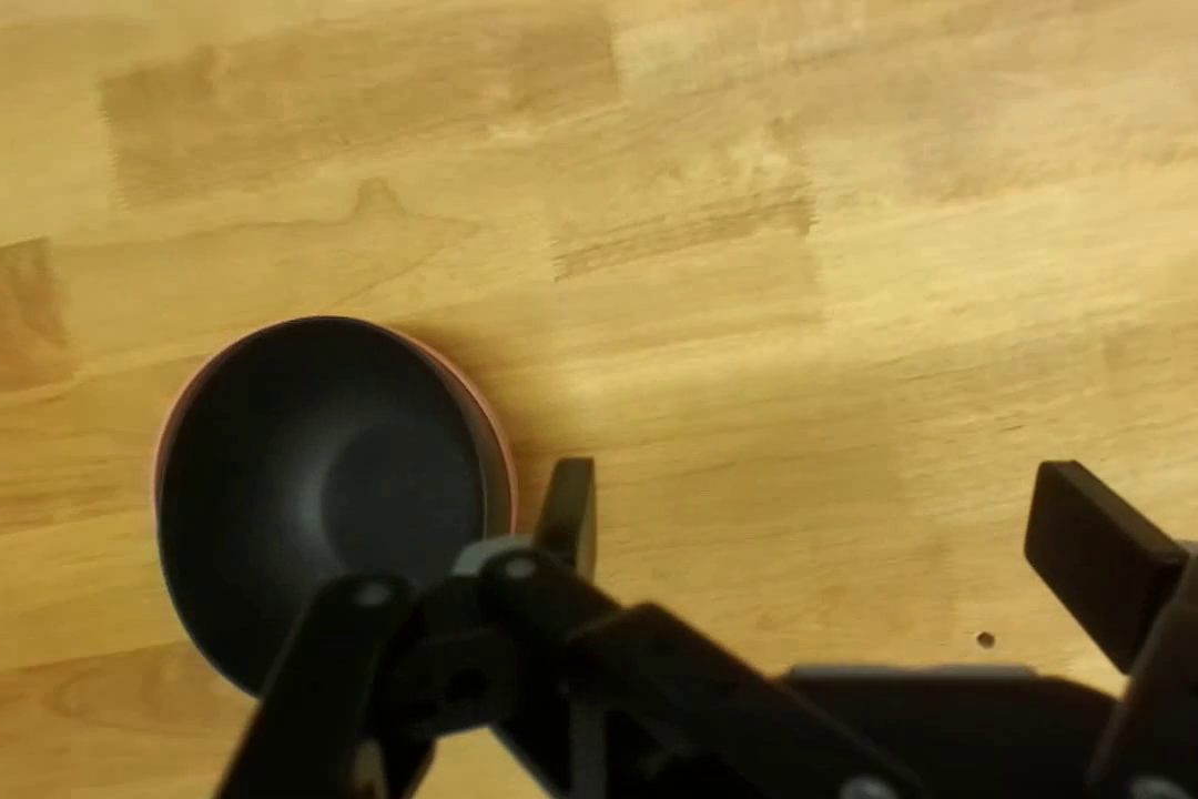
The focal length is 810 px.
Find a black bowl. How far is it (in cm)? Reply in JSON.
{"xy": [333, 469], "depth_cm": 42.0}
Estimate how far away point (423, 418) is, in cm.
41.3
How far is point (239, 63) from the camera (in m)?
0.417
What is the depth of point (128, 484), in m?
0.446
